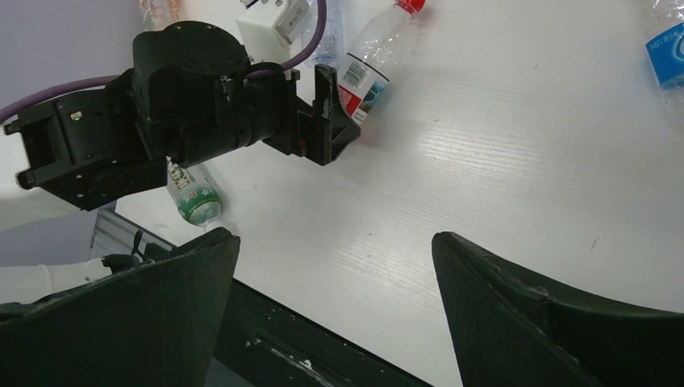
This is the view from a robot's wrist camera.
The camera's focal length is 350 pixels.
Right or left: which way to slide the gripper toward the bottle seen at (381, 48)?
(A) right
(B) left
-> A
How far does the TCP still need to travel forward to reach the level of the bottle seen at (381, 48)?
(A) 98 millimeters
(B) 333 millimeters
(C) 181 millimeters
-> B
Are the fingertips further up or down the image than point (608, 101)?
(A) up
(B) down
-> B
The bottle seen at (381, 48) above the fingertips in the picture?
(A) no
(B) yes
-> B
